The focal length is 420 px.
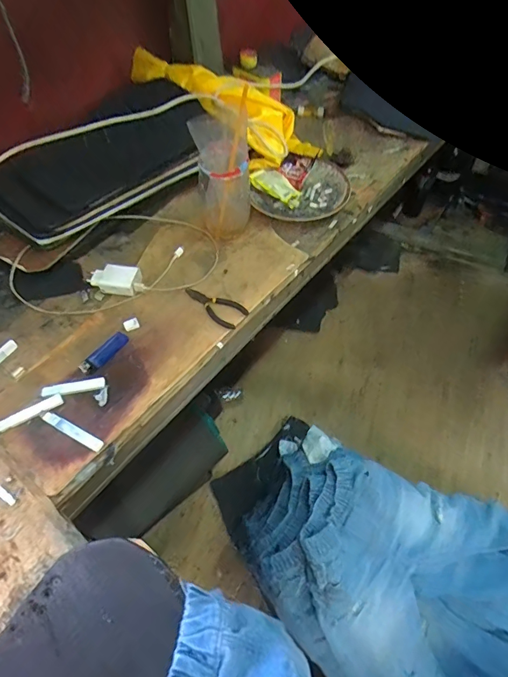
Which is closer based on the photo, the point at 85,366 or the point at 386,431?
the point at 85,366

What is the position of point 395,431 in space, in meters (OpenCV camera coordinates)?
(0.466, 0.308, 1.391)

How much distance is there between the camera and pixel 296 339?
1.56 m

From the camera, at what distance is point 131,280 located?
0.69 metres

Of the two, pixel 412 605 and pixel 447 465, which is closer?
pixel 412 605

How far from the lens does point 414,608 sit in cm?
91.1

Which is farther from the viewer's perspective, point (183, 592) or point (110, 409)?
point (110, 409)

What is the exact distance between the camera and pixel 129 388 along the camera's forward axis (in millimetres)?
598

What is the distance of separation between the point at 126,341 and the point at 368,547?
708 mm

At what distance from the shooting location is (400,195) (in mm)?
1897

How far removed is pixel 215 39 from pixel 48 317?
2.413 ft

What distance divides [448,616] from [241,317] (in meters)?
0.84

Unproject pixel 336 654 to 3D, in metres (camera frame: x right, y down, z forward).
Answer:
(0.171, 0.657, 0.878)

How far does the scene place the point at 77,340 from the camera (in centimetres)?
64.2

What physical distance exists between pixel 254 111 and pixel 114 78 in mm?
330

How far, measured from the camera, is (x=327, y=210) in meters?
0.79

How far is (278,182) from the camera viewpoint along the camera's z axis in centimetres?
82.8

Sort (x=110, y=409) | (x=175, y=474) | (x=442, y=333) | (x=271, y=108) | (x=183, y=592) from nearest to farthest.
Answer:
(x=183, y=592)
(x=110, y=409)
(x=271, y=108)
(x=175, y=474)
(x=442, y=333)

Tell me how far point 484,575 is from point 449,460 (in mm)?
383

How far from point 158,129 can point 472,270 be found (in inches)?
57.24

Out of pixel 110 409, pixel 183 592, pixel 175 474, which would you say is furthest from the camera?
pixel 175 474

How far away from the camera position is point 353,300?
5.609 feet

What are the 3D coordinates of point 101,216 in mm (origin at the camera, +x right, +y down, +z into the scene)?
(-258, -207, 713)
